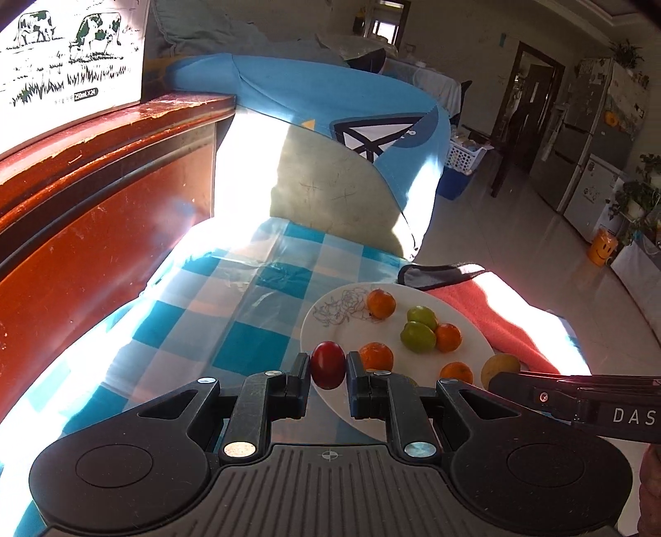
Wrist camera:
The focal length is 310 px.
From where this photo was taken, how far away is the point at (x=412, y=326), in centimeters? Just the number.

29

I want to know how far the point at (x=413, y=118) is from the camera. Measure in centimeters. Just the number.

33

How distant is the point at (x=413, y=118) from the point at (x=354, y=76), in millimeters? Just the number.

92

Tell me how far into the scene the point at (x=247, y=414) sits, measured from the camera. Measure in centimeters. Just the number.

7

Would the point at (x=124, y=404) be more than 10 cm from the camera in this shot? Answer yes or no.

yes

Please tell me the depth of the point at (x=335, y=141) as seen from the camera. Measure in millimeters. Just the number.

363

